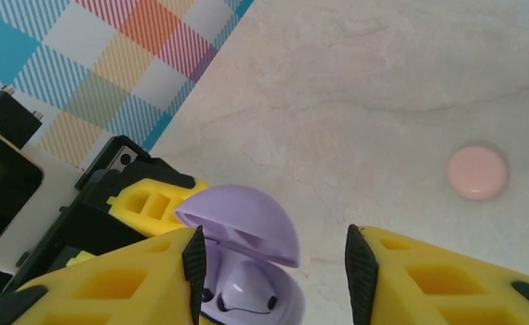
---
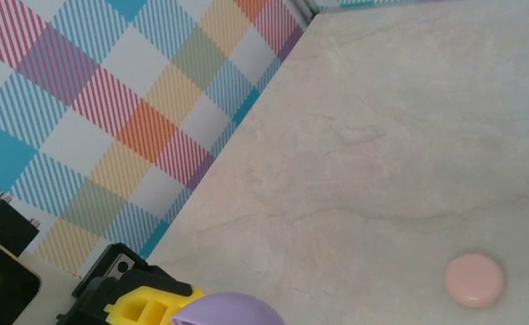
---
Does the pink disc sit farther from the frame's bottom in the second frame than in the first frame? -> no
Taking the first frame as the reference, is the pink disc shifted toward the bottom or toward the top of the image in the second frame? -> toward the bottom
